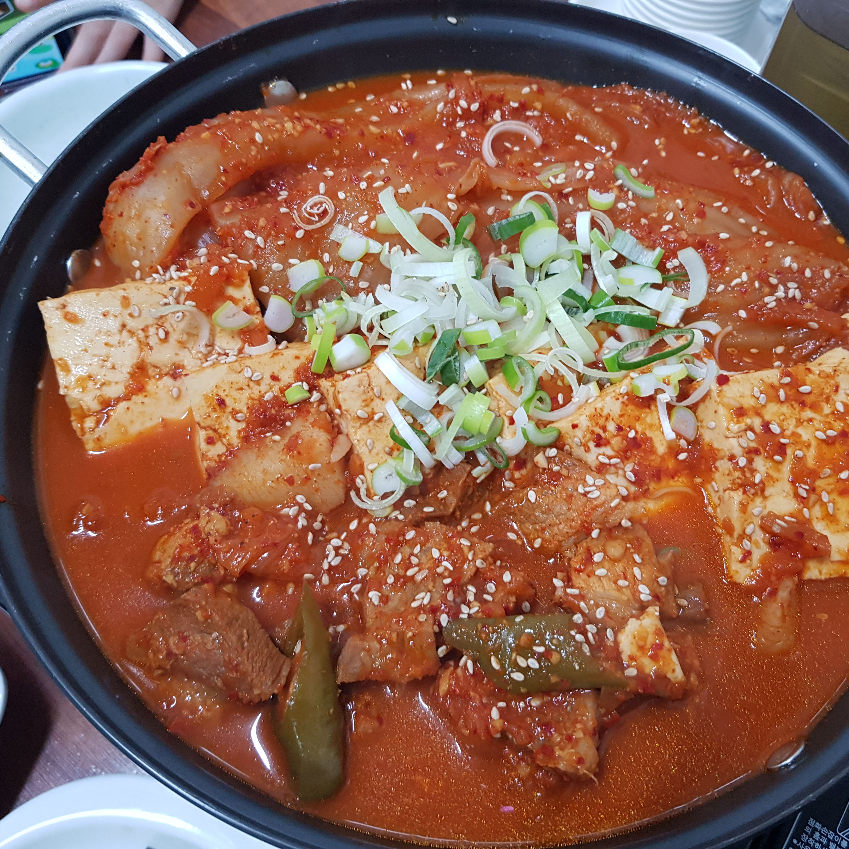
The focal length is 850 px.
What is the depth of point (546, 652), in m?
0.196
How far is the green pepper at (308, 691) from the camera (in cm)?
20.2
